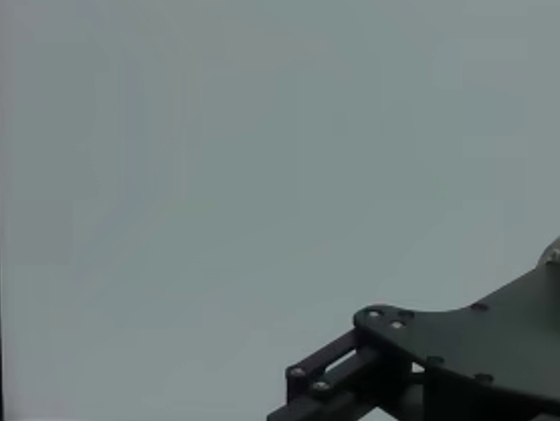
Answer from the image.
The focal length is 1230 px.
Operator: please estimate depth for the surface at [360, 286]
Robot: The surface at [360, 286] is at a depth of 0.841 meters.
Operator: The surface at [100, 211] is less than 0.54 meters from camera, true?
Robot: No
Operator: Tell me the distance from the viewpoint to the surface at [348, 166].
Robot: The surface at [348, 166] has a depth from the camera of 0.830 meters.
